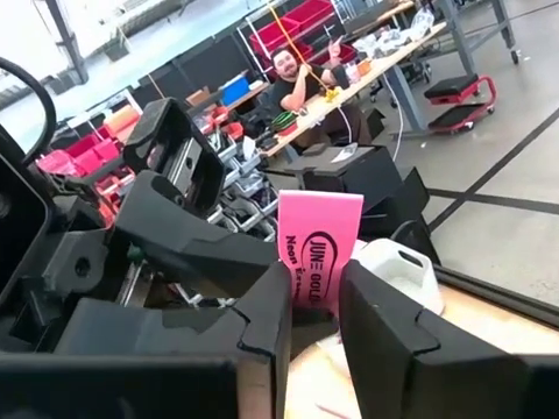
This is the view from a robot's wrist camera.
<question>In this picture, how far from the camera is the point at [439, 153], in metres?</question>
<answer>roughly 2.840m</answer>
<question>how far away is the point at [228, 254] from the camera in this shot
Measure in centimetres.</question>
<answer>roughly 12.4cm</answer>
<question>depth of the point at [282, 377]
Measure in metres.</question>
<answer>roughly 0.073m</answer>
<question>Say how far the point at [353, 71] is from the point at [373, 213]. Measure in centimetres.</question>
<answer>roughly 126.0cm</answer>
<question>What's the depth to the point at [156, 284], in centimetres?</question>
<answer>roughly 15.4cm</answer>
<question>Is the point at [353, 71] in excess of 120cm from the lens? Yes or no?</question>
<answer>yes</answer>
